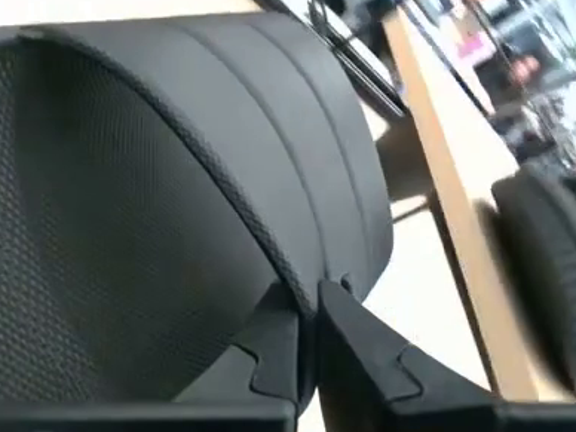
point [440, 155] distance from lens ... 22 centimeters
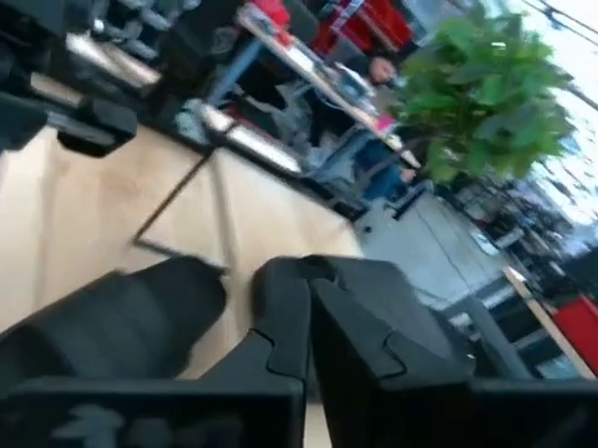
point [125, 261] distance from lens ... 38 centimeters
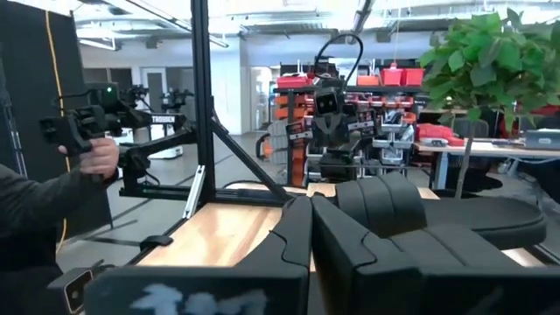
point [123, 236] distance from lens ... 203 centimeters
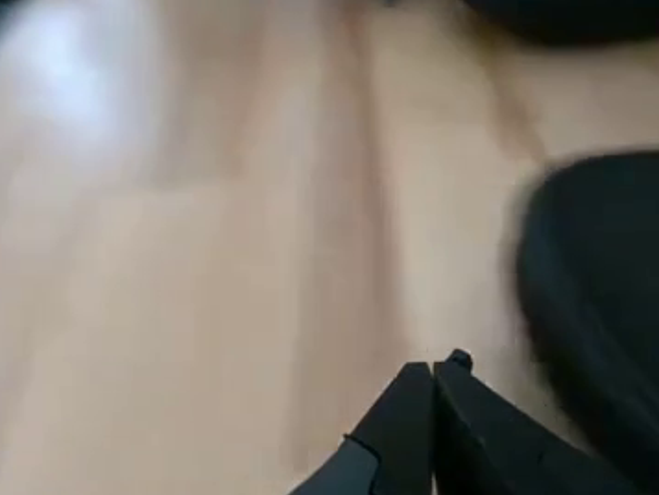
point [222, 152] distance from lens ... 21 centimeters
